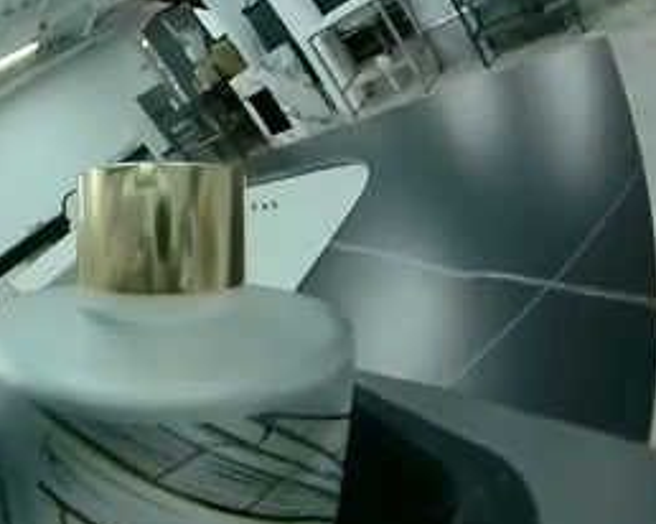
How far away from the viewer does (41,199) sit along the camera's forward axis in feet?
12.69

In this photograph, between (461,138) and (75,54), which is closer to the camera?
(461,138)

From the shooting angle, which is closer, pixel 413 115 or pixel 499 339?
pixel 499 339

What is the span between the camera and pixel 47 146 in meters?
3.85

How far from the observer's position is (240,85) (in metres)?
3.13

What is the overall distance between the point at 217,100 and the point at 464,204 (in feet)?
13.55

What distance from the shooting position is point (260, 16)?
3274 millimetres

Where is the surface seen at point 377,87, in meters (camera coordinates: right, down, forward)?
(0.508, -1.488, 3.313)

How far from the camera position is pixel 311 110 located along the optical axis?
328.4 centimetres

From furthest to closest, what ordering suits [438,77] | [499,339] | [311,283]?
[438,77] → [311,283] → [499,339]

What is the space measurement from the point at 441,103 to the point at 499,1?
2.60m

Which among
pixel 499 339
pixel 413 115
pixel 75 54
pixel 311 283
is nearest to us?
pixel 499 339

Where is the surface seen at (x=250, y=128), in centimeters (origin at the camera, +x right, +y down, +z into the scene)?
(-80.6, -148.7, 411.2)

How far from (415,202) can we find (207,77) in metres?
4.13

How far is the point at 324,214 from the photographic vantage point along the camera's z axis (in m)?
0.34

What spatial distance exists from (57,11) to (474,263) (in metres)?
4.86

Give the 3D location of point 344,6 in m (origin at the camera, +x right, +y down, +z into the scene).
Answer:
(0.252, -1.855, 2.581)

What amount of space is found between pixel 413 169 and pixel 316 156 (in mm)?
185

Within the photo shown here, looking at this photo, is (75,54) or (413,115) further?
(75,54)

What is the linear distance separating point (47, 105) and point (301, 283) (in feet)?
17.76

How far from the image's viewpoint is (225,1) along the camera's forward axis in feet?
10.78

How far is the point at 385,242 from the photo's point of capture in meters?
0.25

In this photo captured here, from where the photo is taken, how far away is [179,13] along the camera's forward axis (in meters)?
3.93
